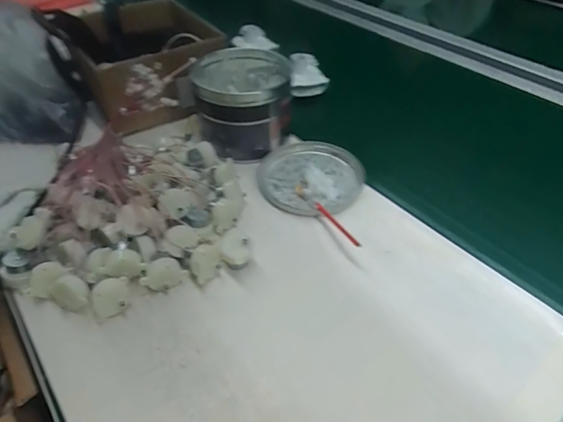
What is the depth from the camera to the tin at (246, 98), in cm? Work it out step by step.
Edges: (239, 47), (239, 161)
Real size across the line of sight ≈ 15.9 cm
Size in pixels = 161 − 47 = 114 px
Focal length ≈ 380 px
Depth = focal length × real size ÷ size in pixels = 380 × 15.9 ÷ 114 = 53.0 cm
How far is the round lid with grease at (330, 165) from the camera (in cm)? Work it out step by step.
Edges: (256, 178), (365, 178)
Real size across the line of sight ≈ 14.2 cm
Size in pixels = 365 − 256 = 109 px
Depth = focal length × real size ÷ size in pixels = 380 × 14.2 ÷ 109 = 49.5 cm
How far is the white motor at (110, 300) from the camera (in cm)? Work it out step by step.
Edges: (110, 277), (110, 317)
Real size across the line of sight ≈ 3.6 cm
Size in pixels = 317 − 277 = 40 px
Depth = focal length × real size ÷ size in pixels = 380 × 3.6 ÷ 40 = 34.2 cm
